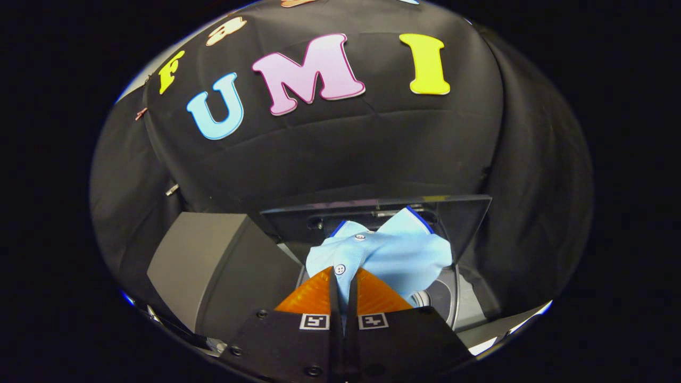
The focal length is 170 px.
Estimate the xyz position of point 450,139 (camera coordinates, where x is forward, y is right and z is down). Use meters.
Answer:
(0.545, 0.412, -0.250)

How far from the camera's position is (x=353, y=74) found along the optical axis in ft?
1.359

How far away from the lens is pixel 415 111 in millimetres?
491

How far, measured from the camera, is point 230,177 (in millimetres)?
731

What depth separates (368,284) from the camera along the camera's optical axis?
4.14 inches

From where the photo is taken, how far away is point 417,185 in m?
0.715

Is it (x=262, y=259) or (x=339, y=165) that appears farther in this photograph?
(x=339, y=165)

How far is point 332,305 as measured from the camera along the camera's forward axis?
80 mm

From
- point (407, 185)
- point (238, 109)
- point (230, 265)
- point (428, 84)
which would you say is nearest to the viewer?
point (230, 265)

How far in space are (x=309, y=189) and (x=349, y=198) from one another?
187 mm

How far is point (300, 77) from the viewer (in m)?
0.423

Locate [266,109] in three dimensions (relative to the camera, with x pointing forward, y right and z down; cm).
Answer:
(50.4, -29.1, -36.3)

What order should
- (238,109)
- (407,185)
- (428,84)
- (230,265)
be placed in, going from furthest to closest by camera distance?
(407,185)
(238,109)
(428,84)
(230,265)

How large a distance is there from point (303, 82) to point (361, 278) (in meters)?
0.618

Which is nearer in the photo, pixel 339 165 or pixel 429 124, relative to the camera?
pixel 429 124

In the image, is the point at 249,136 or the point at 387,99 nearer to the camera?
the point at 387,99

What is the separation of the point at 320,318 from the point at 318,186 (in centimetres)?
70.5

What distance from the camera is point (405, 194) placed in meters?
0.759

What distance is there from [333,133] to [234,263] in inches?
21.48

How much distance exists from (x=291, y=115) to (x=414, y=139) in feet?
1.498

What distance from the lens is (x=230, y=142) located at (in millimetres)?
592

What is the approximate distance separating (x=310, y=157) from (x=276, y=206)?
38.9 cm

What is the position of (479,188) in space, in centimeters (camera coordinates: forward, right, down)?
(65.3, 66.0, -4.1)
